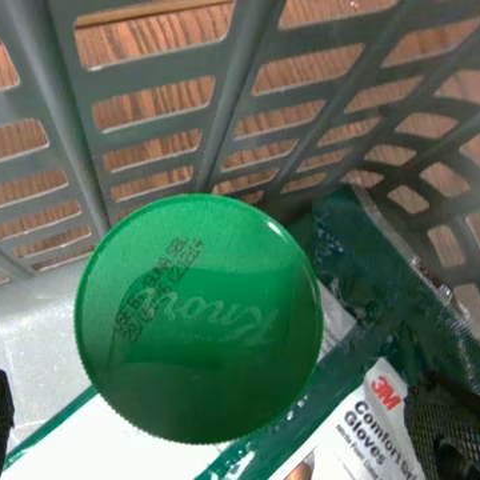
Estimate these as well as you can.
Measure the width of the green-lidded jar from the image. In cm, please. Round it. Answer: 6 cm.
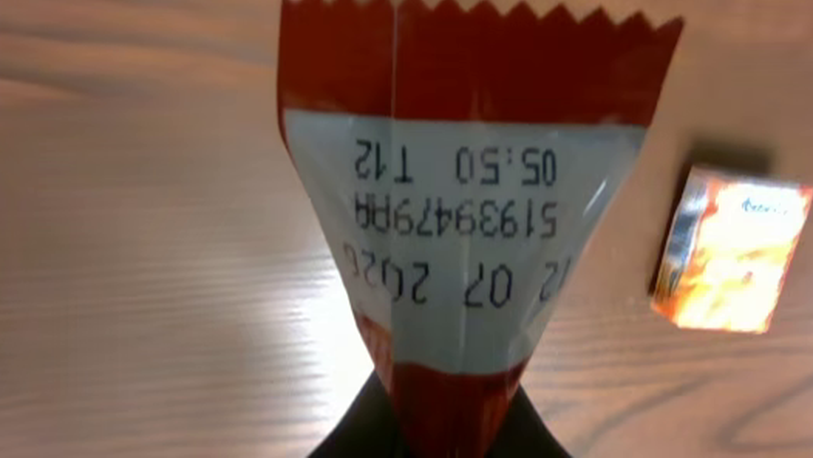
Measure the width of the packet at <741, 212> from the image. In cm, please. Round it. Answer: 6 cm.
